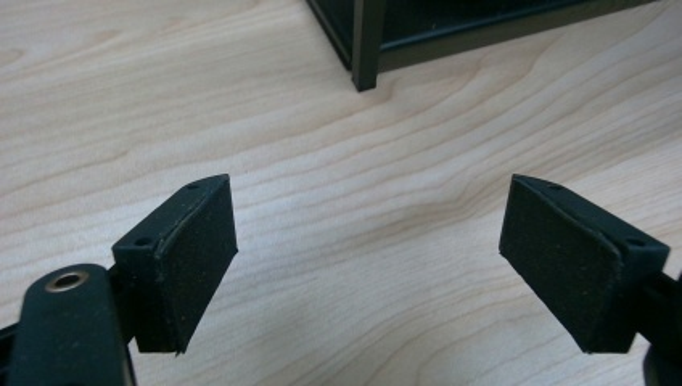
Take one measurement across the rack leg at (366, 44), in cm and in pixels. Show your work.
True size ~ 1.2 cm
Opposite edges: (353, 44), (380, 46)
Apparent size = sqrt((380 - 353)**2 + (46 - 44)**2) = 27 px
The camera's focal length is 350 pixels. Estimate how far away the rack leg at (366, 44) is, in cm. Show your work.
Distance = focal length * true size / apparent size = 350 * 1.2 / 27 = 15.6 cm
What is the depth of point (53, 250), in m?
0.131
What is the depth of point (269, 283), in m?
0.126
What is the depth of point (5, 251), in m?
0.131
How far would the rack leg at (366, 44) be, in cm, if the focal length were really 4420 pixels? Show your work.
Distance = focal length * true size / apparent size = 4420 * 1.2 / 27 = 196.4 cm
